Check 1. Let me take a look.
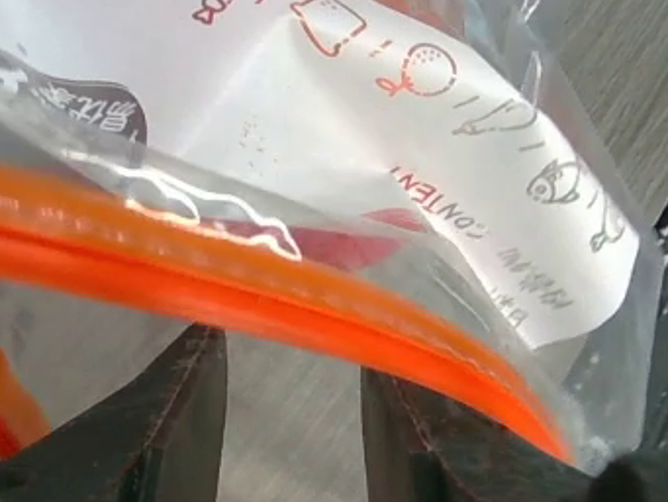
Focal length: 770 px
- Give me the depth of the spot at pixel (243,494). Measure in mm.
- 221 millimetres
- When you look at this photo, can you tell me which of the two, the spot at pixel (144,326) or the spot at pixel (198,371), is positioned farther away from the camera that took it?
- the spot at pixel (144,326)
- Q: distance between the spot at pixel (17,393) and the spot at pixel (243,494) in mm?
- 71 millimetres
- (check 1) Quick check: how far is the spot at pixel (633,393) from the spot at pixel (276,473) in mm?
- 154 millimetres
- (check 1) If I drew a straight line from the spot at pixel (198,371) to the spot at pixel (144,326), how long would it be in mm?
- 100 millimetres
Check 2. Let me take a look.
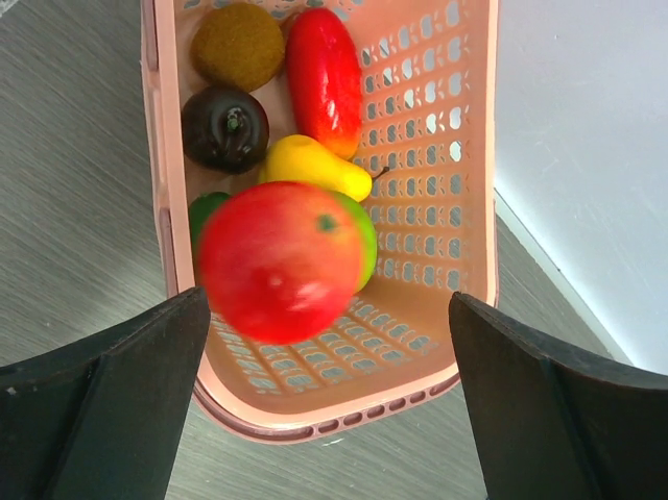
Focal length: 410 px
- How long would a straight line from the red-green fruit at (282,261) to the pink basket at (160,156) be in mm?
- 70 millimetres
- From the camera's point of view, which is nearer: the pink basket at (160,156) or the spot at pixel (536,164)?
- the pink basket at (160,156)
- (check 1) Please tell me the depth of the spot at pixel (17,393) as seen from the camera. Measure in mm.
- 190 millimetres
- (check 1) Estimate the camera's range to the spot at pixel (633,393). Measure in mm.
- 303 millimetres
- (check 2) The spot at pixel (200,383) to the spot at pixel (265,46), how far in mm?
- 242 millimetres
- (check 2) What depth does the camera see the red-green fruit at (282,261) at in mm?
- 195 millimetres
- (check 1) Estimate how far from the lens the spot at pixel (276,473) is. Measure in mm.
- 226 millimetres
